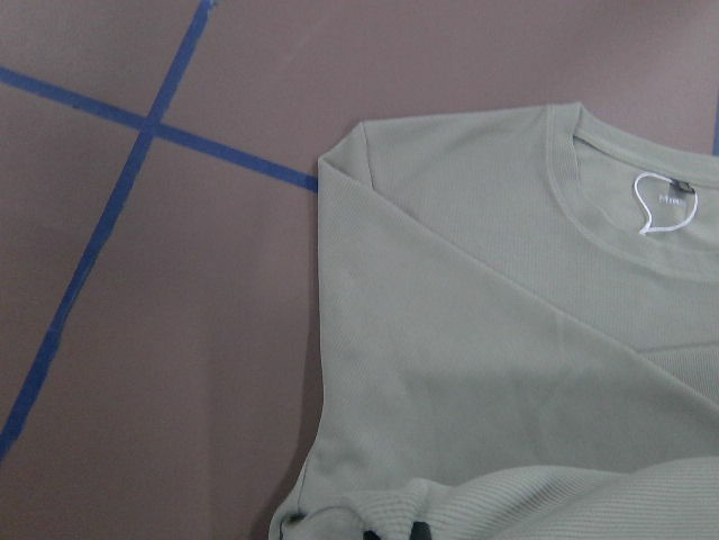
Q: Compute the depth of the surface at (424, 276) in camera coordinates.
A: It's 13.4 in away.
Q: Compute the depth of the surface at (64, 209) in camera coordinates.
A: It's 12.5 in away.
Q: Compute the depth of the surface at (607, 189) in camera coordinates.
A: It's 14.9 in away.
Q: Compute the depth of the surface at (337, 421) in camera coordinates.
A: It's 12.2 in away.
Q: Compute the depth of the surface at (488, 137) in camera coordinates.
A: It's 14.7 in away.
Q: Compute the depth of the surface at (169, 146) in camera coordinates.
A: It's 13.3 in away.
Q: 6.3 in: is the surface at (356, 348) farther than that from the camera?
A: yes
